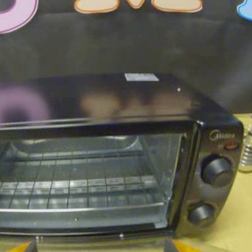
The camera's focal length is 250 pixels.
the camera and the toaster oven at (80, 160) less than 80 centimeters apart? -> Yes.
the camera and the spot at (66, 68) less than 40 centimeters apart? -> No.
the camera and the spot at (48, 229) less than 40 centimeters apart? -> Yes.
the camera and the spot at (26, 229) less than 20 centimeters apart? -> No.
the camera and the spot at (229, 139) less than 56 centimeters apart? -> Yes.
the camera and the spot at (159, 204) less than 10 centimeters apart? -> No.
